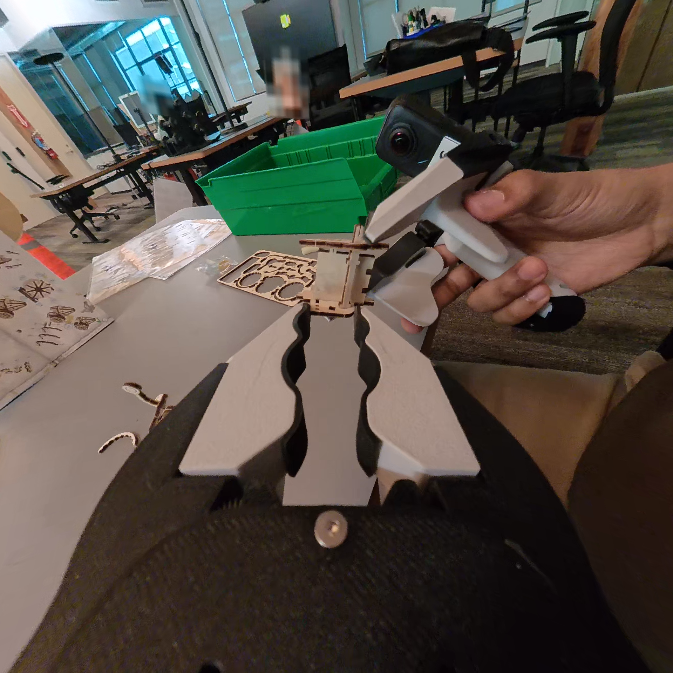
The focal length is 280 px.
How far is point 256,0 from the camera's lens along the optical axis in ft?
14.778

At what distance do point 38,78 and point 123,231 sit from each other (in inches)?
136.79

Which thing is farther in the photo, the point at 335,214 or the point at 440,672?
the point at 335,214

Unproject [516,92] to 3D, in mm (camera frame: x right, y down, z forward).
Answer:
(1012, -1378, 1591)

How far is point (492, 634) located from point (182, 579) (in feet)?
0.152

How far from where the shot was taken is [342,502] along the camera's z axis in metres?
0.171

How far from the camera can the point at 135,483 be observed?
0.199 ft

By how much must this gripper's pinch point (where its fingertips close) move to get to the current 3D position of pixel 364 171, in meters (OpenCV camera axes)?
(0.052, -0.295, 0.378)

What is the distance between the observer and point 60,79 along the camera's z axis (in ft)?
15.260

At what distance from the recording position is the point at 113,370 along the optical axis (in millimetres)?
323

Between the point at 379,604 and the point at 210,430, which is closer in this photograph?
the point at 379,604

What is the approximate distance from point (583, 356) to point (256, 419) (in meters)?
1.251

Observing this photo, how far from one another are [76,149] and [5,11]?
1.657m

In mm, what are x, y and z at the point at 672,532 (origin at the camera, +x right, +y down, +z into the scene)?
(141, 82, 118)

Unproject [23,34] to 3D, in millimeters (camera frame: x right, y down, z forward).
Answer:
(-4608, -4437, 4154)

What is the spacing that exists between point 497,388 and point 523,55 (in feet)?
23.156

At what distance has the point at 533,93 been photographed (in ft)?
4.888

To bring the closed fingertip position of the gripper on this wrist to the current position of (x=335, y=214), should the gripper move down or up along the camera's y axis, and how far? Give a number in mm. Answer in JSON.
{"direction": "up", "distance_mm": 162}

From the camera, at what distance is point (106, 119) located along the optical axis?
4.785 metres

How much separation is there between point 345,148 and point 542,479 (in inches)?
23.49

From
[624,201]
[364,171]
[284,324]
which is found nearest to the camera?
[284,324]

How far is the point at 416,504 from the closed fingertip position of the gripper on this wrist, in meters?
0.108

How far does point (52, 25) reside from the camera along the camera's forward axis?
4.195 m

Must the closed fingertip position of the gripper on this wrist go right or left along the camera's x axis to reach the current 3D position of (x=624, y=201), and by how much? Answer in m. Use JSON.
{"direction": "right", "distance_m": 0.164}

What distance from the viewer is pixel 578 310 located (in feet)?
0.617

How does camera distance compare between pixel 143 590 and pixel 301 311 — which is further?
pixel 301 311

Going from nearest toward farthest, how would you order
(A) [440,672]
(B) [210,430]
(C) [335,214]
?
(A) [440,672] → (B) [210,430] → (C) [335,214]
